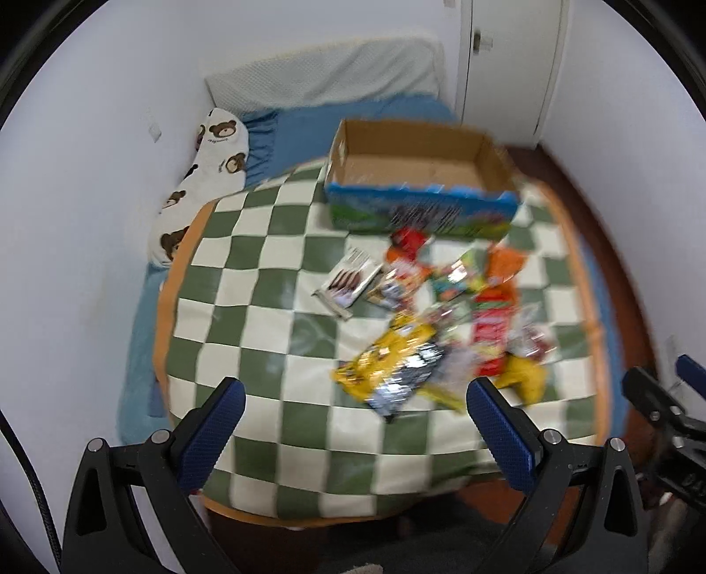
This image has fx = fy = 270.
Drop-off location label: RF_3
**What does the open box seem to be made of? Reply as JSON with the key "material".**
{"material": "cardboard"}

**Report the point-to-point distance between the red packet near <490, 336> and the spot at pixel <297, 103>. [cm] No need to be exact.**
179 cm.

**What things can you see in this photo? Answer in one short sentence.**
I can see an open box, a pile of colourful packets, a checkered mat, a bed with blue bedding, a pillow with bears on it, a door and dark gripper jaws.

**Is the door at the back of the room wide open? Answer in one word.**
No

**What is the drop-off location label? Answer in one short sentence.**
The drop-off location label is RF_3.

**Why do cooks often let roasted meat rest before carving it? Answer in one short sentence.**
Resting helps the meat hold on to its juices when it is cut.

